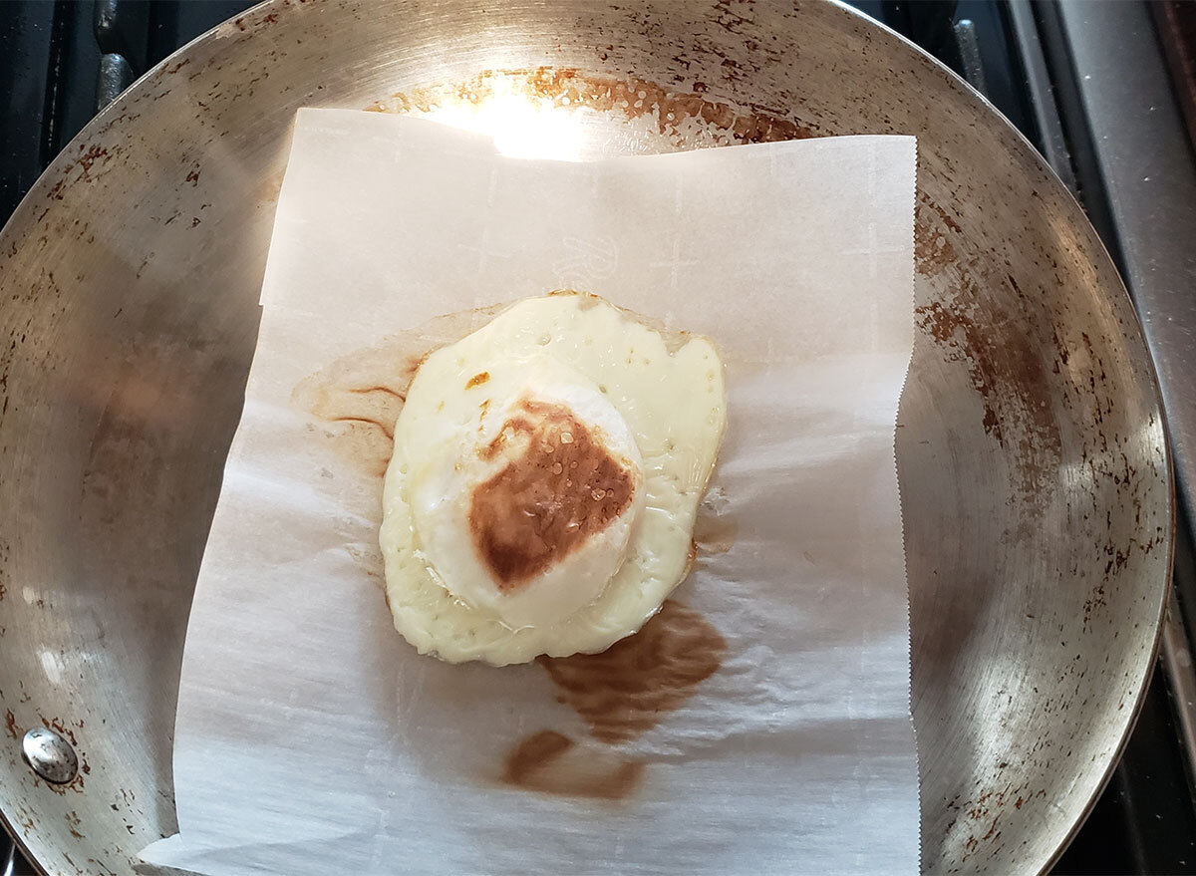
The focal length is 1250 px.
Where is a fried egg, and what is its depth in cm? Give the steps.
Pixel: (548, 480)
Opposite edges: (430, 653), (652, 329)
Apparent size = √((652 − 430)² + (653 − 329)²) = 393 px
Actual size ≈ 10.0 cm
Depth = focal length × actual size ÷ apparent size = 1250 × 10.0 ÷ 393 = 31.8 cm
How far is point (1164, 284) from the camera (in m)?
0.371
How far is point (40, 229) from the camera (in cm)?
33.0
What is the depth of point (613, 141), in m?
0.352
